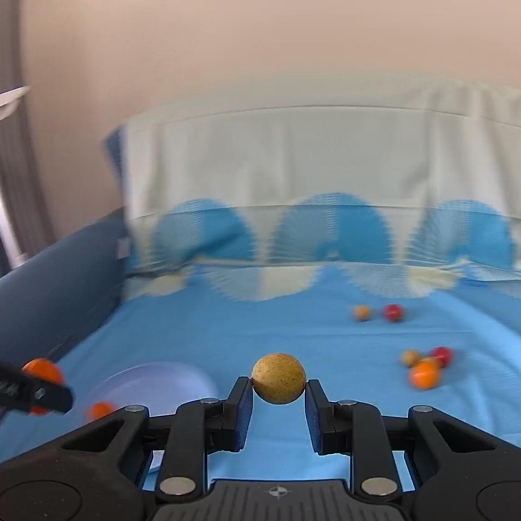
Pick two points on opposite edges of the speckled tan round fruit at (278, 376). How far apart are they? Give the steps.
True span ≈ 2.1 cm
Edge pixels: (274, 353), (283, 404)
Span in the image = √((283 - 274)² + (404 - 353)²) = 52 px
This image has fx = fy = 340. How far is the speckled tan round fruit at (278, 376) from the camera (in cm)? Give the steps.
Distance = focal length · true span / span in the image = 340 · 2.1 / 52 = 13.7 cm
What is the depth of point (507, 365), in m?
0.417
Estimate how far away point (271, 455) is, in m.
0.359
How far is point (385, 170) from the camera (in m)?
0.653
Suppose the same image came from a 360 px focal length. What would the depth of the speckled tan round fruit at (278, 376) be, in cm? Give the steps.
Distance = focal length · true span / span in the image = 360 · 2.1 / 52 = 14.5 cm
